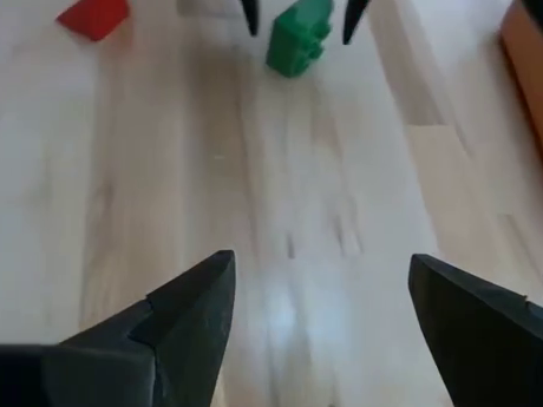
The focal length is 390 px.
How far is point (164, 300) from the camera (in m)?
0.07
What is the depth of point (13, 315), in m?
0.15
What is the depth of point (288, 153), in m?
0.21
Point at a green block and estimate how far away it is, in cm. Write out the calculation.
Position in the image: (298, 35)
Endpoints: (271, 26), (326, 36)
Span in pixels = sqrt((326 - 271)^2 + (36 - 26)^2) = 56 px
Actual span: about 3.2 cm
Depth = focal length * actual span / span in pixels = 390 * 3.2 / 56 = 22.3 cm
